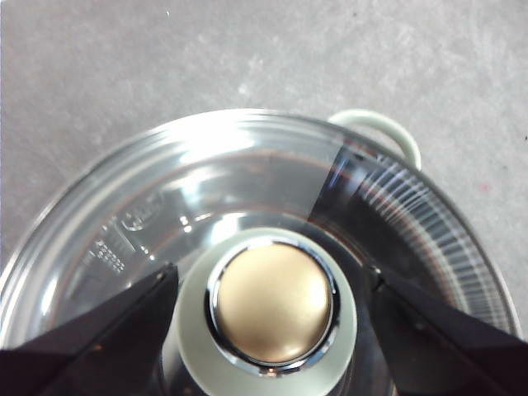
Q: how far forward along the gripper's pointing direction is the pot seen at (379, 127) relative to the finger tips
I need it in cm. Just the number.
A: 14.1
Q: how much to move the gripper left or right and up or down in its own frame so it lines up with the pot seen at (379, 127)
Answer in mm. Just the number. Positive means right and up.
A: (+75, +28)
